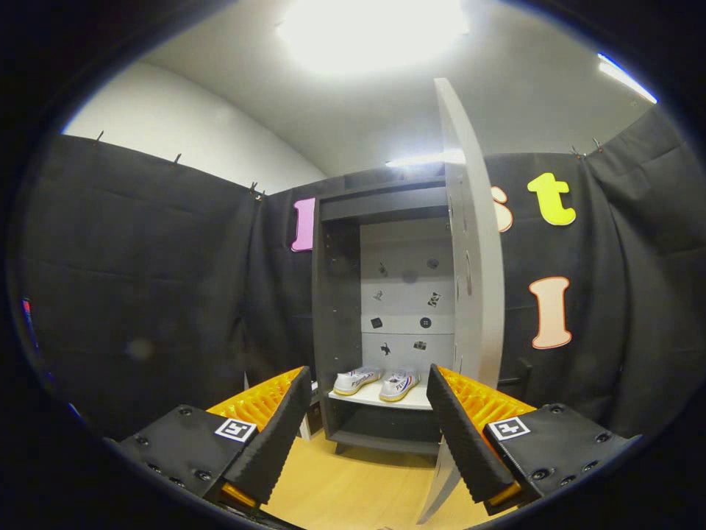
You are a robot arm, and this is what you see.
**Question:** How far is the dark shoe cabinet seen at (339, 294) from where the picture was taken? Measure in centimeters. A rough figure will do. Format: JSON
**Answer:** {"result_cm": 69}

**Question:** is pixel (512, 199) further away than 100 centimeters from cam
Format: JSON
**Answer:** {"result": false}

**Question:** does the camera sit more than 200 centimeters from pixel (189, 221)
Format: JSON
**Answer:** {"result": false}

**Question:** Distance of the dark shoe cabinet seen at (339, 294) relative to pixel (358, 310)? Measure in centimeters. A rough figure will do. Format: JSON
**Answer:** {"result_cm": 15}

**Question:** Is pixel (202, 165) in excess of 200 centimeters from the lens? Format: JSON
**Answer:** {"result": false}

**Question:** I want to know how far pixel (381, 108) is from the camera. Measure in centimeters. A rough figure will do. Format: JSON
**Answer:** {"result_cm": 182}

